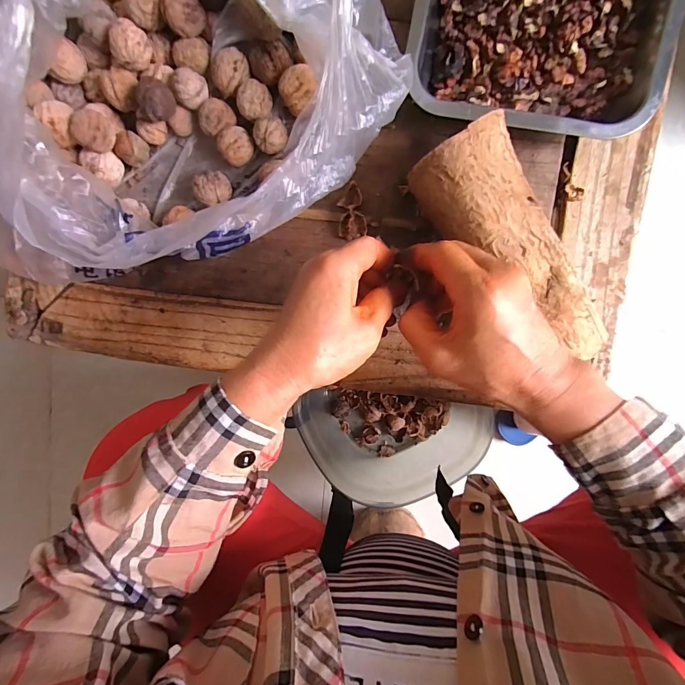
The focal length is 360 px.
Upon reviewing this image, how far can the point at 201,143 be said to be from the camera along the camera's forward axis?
0.354 metres

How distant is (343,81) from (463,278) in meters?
0.173

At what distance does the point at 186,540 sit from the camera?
8.61 inches

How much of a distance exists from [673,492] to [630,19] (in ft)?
1.232

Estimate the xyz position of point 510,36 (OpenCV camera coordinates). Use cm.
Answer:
(14.7, -26.8, 31.1)

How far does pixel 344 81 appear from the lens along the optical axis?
257 millimetres

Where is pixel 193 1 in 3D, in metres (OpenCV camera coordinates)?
(-0.125, -0.286, 0.299)

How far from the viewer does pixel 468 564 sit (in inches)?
9.47

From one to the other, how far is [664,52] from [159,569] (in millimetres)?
523

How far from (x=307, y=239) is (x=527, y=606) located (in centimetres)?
33.0

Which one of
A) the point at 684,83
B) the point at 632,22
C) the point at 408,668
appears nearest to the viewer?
the point at 408,668

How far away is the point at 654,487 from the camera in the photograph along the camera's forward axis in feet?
0.644

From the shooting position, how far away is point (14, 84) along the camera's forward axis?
0.200 m

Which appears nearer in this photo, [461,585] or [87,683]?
[87,683]

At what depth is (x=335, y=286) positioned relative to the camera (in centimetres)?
20.9

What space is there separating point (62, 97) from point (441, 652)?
0.533 metres

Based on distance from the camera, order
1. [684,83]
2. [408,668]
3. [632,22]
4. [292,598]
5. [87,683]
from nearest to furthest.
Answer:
[87,683]
[408,668]
[292,598]
[632,22]
[684,83]

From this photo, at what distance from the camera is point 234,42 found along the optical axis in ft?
1.041

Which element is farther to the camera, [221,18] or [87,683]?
[221,18]

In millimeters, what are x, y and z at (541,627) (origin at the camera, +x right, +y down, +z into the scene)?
(110, 157, 197)

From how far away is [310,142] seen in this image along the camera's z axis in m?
0.265

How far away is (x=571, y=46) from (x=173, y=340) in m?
0.459

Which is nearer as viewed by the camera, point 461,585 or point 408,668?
point 408,668
